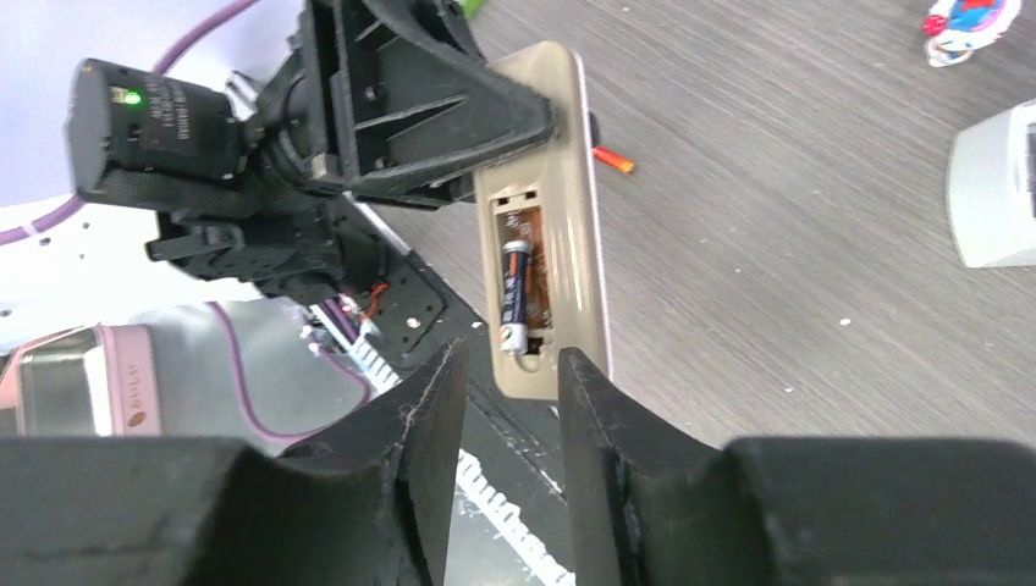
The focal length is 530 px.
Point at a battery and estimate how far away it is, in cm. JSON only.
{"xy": [519, 247], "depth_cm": 19.9}
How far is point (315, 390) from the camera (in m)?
0.56
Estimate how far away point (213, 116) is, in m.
0.25
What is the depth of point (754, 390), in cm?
39.6
